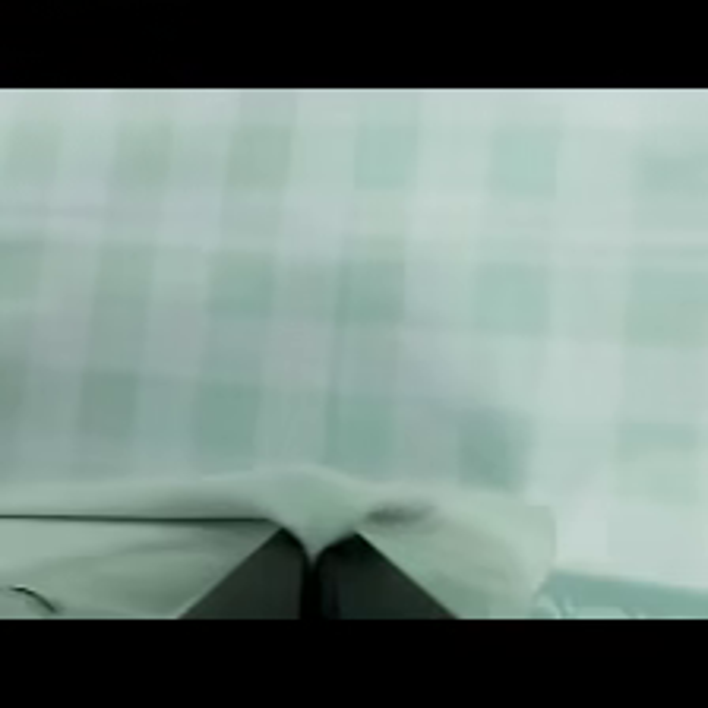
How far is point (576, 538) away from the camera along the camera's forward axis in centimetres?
38.2

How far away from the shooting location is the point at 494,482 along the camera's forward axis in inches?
15.52

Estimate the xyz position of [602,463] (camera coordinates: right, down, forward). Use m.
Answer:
(0.156, 0.037, 0.384)

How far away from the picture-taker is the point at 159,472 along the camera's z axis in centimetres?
43.1

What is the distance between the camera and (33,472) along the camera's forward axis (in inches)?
17.53

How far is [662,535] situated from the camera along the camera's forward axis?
373 millimetres

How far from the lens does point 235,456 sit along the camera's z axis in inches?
16.59

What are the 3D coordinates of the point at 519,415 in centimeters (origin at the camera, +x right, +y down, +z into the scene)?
(11.6, 1.2, 39.4)

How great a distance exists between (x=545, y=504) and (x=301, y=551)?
25.7 cm

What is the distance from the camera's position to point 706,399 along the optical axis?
37.5 centimetres

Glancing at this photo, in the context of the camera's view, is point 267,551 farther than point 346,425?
No

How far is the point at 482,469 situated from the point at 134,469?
0.667 ft

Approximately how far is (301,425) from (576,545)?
16.2 cm

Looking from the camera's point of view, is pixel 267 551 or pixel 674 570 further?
pixel 674 570

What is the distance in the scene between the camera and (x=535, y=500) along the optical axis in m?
0.390

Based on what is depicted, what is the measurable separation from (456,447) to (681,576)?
128 millimetres

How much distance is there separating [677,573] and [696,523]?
2.7cm

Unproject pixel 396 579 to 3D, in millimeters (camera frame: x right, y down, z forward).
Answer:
(18, 39, 150)

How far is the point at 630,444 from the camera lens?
0.381 metres

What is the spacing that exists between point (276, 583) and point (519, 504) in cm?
27.2
